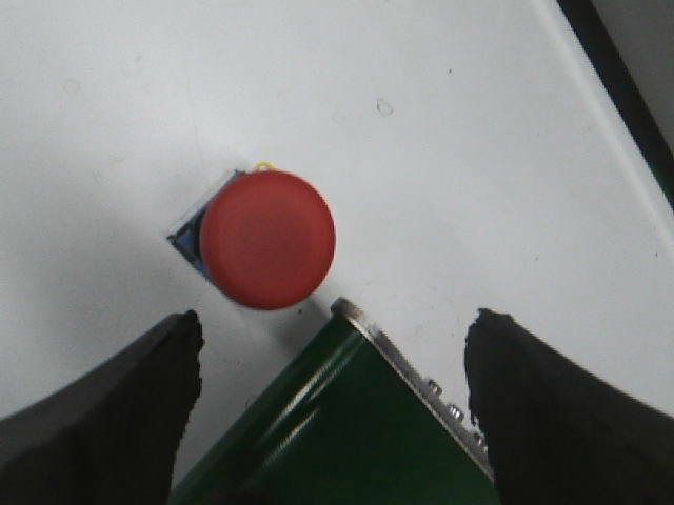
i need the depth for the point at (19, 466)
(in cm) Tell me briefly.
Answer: Looking through the camera, the point at (19, 466) is about 6.0 centimetres away.
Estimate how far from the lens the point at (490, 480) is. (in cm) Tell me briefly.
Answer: The point at (490, 480) appears at a camera distance of 18.1 centimetres.
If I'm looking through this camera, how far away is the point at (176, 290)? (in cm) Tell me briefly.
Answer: From the viewpoint of this photo, the point at (176, 290) is 20.4 centimetres away.
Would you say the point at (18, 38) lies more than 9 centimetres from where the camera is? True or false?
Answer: True
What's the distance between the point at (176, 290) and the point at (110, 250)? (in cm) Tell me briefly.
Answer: distance from the point at (176, 290) to the point at (110, 250) is roughly 2.9 centimetres
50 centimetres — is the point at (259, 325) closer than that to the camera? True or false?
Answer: True
